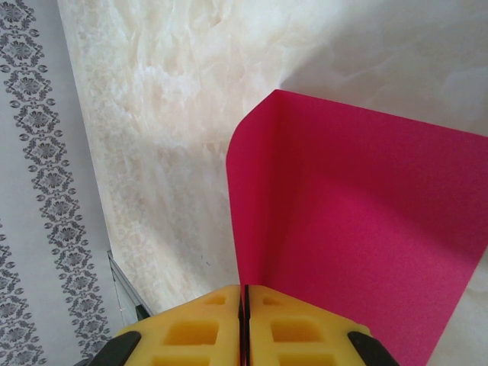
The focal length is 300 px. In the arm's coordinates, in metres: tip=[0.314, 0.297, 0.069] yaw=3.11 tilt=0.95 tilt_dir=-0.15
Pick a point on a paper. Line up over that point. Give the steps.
Paper: at (358, 229)
Where the gripper would land: (353, 244)
Error right in the picture ≈ 0.001 m
Error up in the picture ≈ 0.007 m
Picture right, in the arm's axes = (cos(yaw), sin(yaw)) = (cos(3.11), sin(3.11)) = (-1.000, 0.032)
Picture up, in the arm's axes = (-sin(yaw), cos(yaw)) = (-0.032, -1.000)
Move = error right × picture right + error up × picture up = 0.001 × (-1.000, 0.032) + 0.007 × (-0.032, -1.000) = (-0.001, -0.007) m
Target = tip + move = (0.314, 0.297) + (-0.001, -0.007) = (0.313, 0.290) m
Length of the move = √((-0.001)² + (-0.007)²) = 0.007 m
Lined up already (within 0.02 m)? 0.007 < 0.02, so yes
